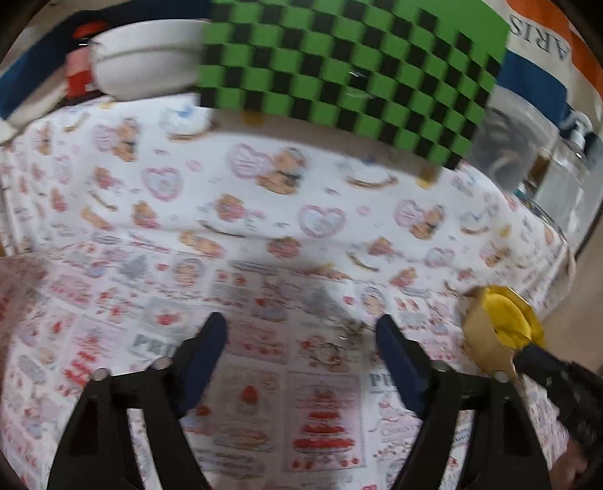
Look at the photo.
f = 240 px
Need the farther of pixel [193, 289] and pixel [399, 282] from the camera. pixel [399, 282]
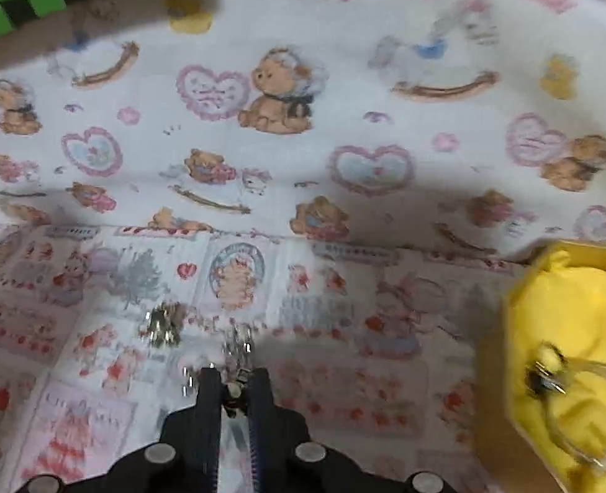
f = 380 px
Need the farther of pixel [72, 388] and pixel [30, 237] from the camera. pixel [30, 237]
